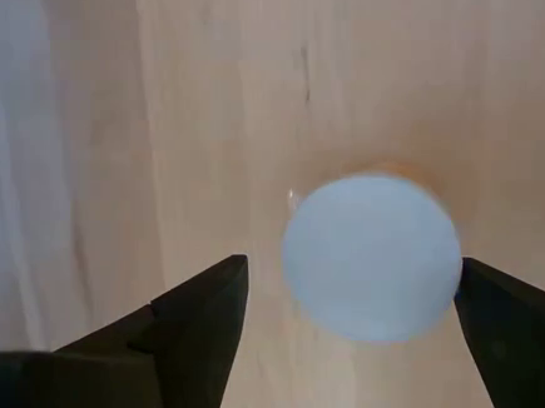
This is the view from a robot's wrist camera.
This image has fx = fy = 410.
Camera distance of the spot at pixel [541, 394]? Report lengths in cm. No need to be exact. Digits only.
7
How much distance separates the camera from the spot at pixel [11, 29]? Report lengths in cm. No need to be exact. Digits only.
20
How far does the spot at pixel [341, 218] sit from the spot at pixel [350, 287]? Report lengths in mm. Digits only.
17
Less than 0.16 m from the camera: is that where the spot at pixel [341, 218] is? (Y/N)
Y
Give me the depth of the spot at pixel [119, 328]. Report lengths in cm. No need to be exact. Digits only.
7
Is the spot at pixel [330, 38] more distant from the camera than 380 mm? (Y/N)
N
